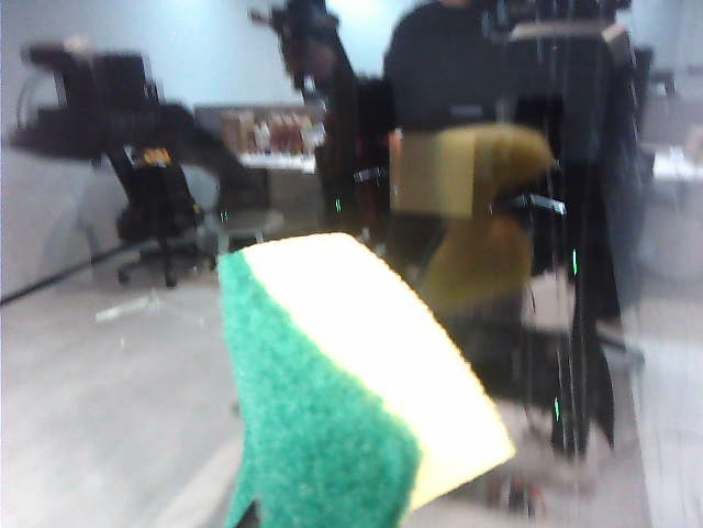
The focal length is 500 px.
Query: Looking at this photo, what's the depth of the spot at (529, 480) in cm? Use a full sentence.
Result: The spot at (529, 480) has a depth from the camera of 83.3cm.
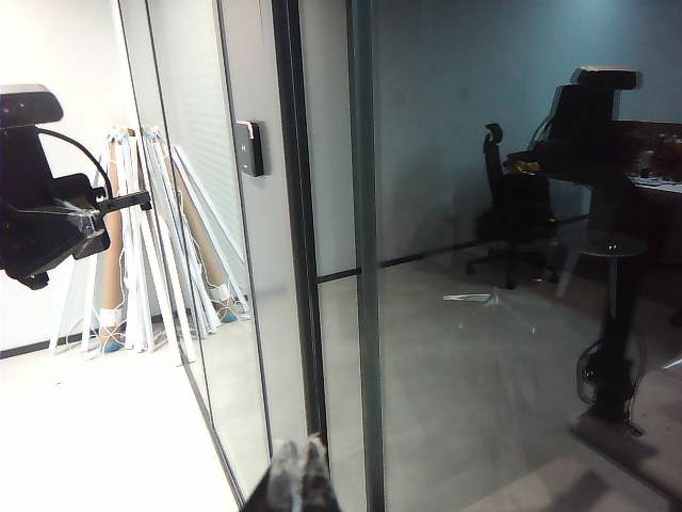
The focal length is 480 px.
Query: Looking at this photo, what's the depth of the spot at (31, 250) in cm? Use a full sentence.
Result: The spot at (31, 250) has a depth from the camera of 33.9cm.
